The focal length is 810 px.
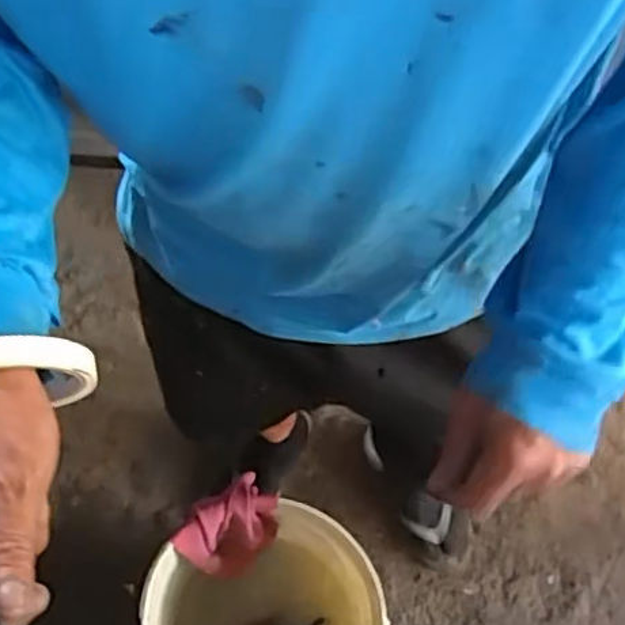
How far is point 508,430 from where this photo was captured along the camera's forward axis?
18.91 inches

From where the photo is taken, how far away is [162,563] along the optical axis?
1037 mm

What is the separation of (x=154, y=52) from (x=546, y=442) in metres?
0.30

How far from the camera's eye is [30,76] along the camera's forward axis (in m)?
0.42

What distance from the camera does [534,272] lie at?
19.69 inches

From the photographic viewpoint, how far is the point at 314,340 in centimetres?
66.3

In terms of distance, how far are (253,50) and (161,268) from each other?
1.078 feet

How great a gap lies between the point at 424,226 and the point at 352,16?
0.580 ft

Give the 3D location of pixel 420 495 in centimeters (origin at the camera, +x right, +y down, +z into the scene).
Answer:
(17.0, 29.4, 132.4)

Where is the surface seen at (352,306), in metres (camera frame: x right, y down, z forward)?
(0.028, -0.004, 0.591)

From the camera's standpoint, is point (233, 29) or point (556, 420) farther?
point (556, 420)

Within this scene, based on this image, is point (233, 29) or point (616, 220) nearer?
point (233, 29)

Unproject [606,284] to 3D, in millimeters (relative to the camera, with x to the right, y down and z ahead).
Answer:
(161, -15, 471)

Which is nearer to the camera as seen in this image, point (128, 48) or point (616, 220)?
point (128, 48)

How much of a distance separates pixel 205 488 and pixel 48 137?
1.01 meters

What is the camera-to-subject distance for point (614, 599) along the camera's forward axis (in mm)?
1369

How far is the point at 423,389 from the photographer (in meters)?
0.68

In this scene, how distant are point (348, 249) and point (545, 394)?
141 mm

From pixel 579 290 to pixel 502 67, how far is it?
0.551ft

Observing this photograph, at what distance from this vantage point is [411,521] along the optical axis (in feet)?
4.36

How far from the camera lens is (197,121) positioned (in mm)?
406
